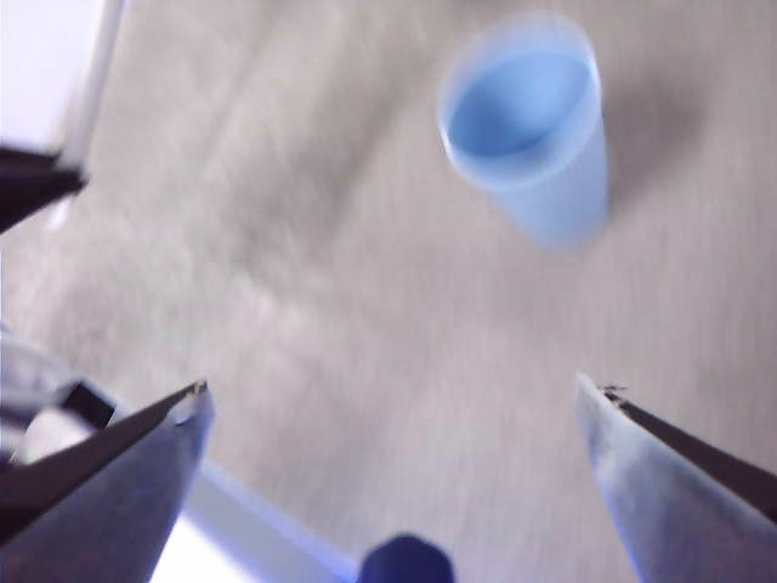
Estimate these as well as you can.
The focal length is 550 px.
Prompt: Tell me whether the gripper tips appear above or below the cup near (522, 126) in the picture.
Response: below

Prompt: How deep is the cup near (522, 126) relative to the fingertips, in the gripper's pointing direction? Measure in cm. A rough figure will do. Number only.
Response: 24

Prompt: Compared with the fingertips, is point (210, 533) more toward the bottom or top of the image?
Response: bottom

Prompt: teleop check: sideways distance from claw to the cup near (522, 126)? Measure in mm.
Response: right 78

